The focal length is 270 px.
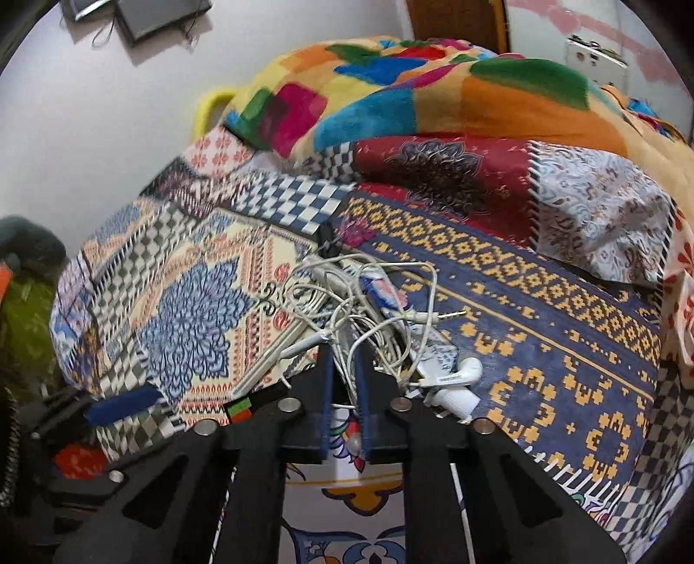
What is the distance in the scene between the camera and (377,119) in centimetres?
27.2

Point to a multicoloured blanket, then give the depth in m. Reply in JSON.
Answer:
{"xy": [433, 86], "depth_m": 0.211}

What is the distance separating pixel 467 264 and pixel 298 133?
38.2cm

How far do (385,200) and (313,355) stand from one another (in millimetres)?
135

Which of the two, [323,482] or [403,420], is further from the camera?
[323,482]

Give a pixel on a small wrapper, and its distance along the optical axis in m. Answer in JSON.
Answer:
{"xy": [384, 290], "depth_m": 0.151}

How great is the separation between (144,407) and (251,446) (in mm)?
131

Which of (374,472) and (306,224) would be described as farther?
(306,224)

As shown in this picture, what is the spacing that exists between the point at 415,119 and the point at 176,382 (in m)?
0.338

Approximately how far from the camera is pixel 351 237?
0.638 feet

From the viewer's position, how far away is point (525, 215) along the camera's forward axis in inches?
7.37

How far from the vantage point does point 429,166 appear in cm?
23.9

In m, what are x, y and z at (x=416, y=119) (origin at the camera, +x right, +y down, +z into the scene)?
(0.085, -0.183, 0.241)

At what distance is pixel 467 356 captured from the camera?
0.127 m

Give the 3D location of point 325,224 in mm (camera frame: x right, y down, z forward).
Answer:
(-10, -50, 210)

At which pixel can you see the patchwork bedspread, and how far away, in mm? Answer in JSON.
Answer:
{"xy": [542, 312], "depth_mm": 126}

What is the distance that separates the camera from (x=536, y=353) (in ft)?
0.379

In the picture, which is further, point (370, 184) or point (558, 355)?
point (370, 184)

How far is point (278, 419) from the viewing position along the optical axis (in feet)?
0.234

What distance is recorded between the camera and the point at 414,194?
0.872 ft
